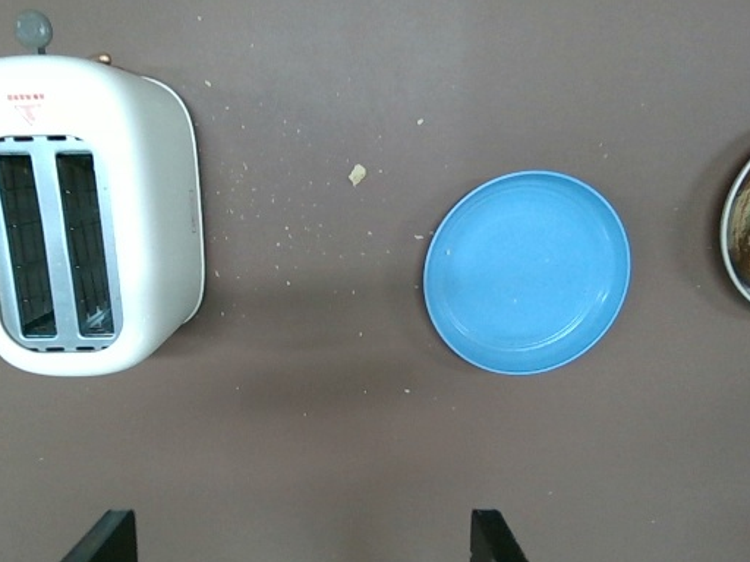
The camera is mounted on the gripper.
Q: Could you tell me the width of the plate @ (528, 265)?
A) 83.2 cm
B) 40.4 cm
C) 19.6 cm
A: C) 19.6 cm
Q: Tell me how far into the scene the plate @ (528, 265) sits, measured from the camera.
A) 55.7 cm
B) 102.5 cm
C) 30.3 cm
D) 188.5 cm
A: A) 55.7 cm
